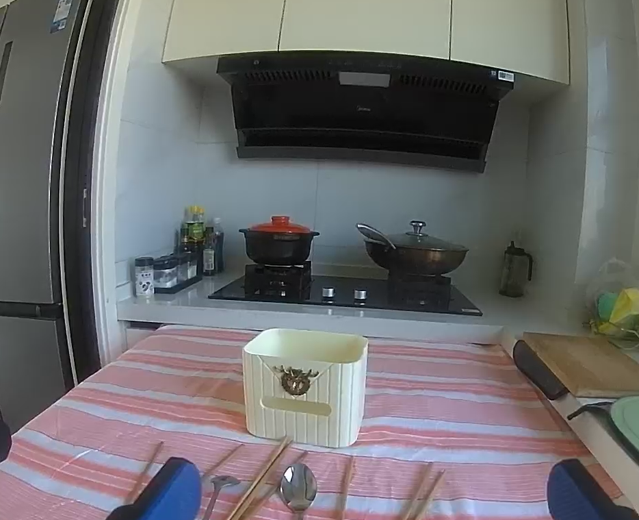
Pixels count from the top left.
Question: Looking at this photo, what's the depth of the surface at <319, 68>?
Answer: 116.9 centimeters

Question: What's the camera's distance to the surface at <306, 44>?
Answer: 114.1 centimeters

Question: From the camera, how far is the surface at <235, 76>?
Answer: 123.9 centimeters

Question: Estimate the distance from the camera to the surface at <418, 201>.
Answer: 152.5 centimeters

